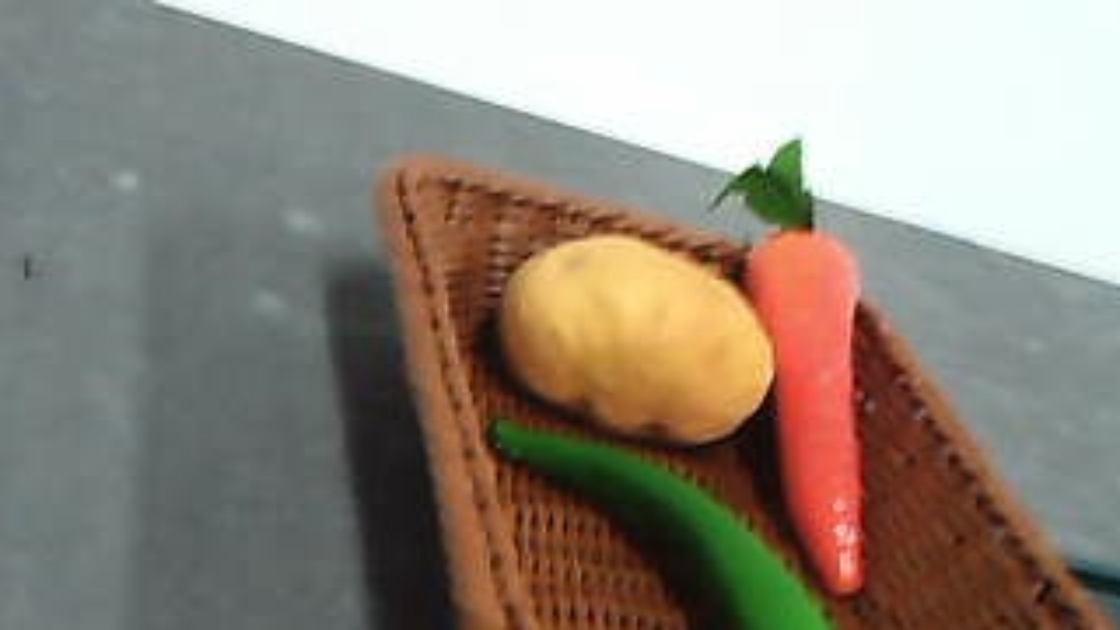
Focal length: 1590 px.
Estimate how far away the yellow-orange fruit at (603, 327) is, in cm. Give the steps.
True size ≈ 9.3 cm
Opposite edges: (500, 293), (772, 384)
Apparent size = √((772 − 500)² + (384 − 293)²) = 287 px
Distance from the camera = focal length × true size / apparent size = 1590 × 9.3 / 287 = 51.5 cm
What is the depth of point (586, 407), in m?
0.511
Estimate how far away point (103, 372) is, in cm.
45.8
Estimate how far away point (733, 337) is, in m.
0.513
